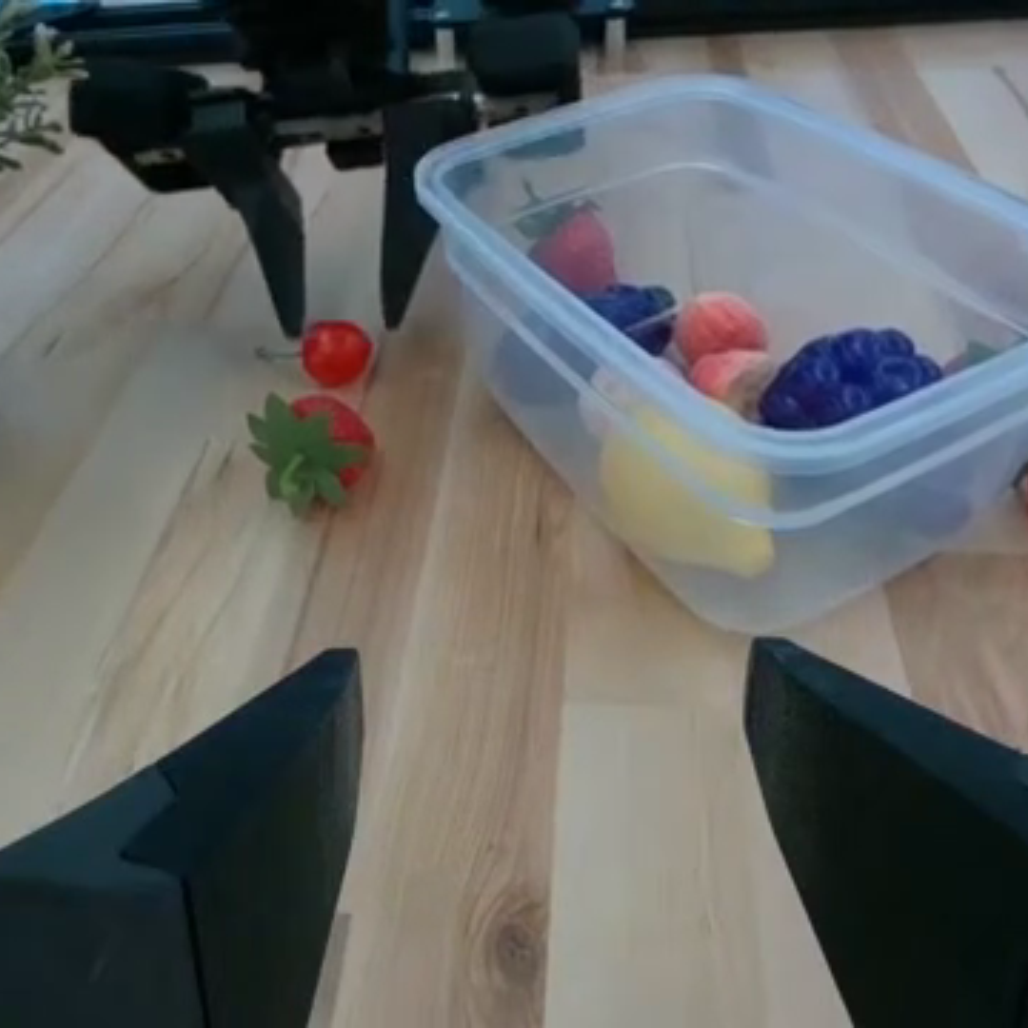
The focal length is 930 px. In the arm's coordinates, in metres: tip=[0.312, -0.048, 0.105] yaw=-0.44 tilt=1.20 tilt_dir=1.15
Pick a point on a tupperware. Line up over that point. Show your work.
Tupperware: pixel (761, 201)
Where the gripper would land: below the image
Gap right in the image ≈ 0.086 m
Gap up in the image ≈ 0.232 m
Image right, in the arm's axes = (cos(yaw), sin(yaw)) = (cos(-0.44), sin(-0.44)) = (0.905, -0.426)
Image up, in the arm's axes = (-sin(yaw), cos(yaw)) = (0.426, 0.905)
Move = gap right · image right + gap up · image up = 0.086 · (0.905, -0.426) + 0.232 · (0.426, 0.905) = (0.177, 0.173) m
Target = tip + move = (0.312, -0.048) + (0.177, 0.173) = (0.489, 0.125) m
Distance to move = √(0.177² + 0.173²) = 0.248 m
Lined up before moving (within 0.02 m)? 0.248 ≥ 0.02, so no
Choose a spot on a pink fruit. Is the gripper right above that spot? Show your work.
Pink fruit: pixel (718, 318)
Where the gripper would land: below the image
Gap right in the image ≈ 0.071 m
Gap up in the image ≈ 0.207 m
Image right, in the arm's axes = (cos(yaw), sin(yaw)) = (cos(-0.44), sin(-0.44)) = (0.905, -0.426)
Image up, in the arm's axes = (-sin(yaw), cos(yaw)) = (0.426, 0.905)
Move = gap right · image right + gap up · image up = 0.071 · (0.905, -0.426) + 0.207 · (0.426, 0.905) = (0.152, 0.157) m
Target = tip + move = (0.312, -0.048) + (0.152, 0.157) = (0.464, 0.109) m
Distance to move = √(0.152² + 0.157²) = 0.219 m
Lined up (within 0.02 m)? 0.219 ≥ 0.02, so no
